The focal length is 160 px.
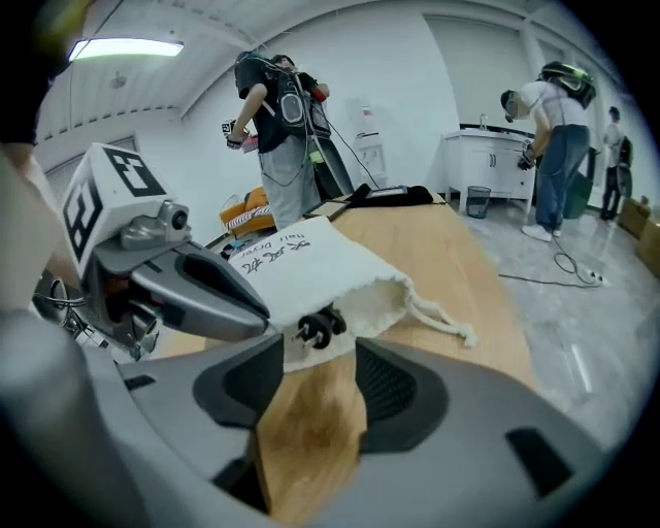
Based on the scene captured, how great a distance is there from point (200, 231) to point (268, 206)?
5.185ft

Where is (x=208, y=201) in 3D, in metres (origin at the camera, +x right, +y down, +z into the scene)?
(-2.157, -1.159, 2.430)

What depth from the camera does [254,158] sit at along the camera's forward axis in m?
1.928

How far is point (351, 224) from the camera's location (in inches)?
16.08

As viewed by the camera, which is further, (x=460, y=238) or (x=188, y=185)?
(x=188, y=185)

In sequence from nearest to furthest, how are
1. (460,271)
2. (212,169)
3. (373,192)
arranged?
(460,271), (373,192), (212,169)

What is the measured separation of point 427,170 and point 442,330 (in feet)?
6.761

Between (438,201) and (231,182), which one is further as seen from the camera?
(231,182)

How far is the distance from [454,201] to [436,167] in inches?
17.99

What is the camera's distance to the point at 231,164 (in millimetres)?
2044

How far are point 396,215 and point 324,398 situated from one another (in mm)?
412

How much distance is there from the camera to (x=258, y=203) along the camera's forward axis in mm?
2039

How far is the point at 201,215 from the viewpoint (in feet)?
7.719

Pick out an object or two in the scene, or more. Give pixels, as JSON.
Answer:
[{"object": "black plug", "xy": [321, 328]}]

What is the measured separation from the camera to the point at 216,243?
8.132 feet

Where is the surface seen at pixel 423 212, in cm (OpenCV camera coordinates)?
(25.7, -12.9, 35.1)

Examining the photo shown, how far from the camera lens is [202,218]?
236.0cm

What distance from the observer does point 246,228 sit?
6.370 feet
